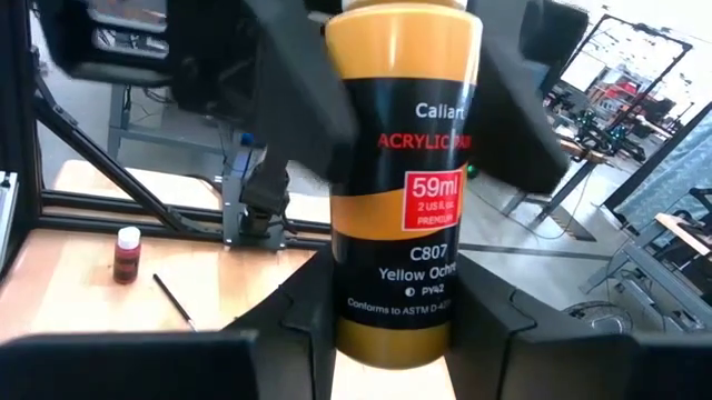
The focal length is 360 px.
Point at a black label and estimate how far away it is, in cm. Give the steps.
Location: (396, 270)
Edges: (382, 327), (412, 79)
Size in the image = √((412 − 382)² + (327 − 79)²) = 250 px
Physical size ≈ 5.3 cm
Distance from the camera = focal length × physical size ÷ size in the image = 360 × 5.3 ÷ 250 = 7.6 cm
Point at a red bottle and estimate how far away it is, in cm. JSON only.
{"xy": [127, 250], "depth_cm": 52.4}
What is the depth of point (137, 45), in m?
0.12
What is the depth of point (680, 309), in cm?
262.2
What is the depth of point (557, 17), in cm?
14.7
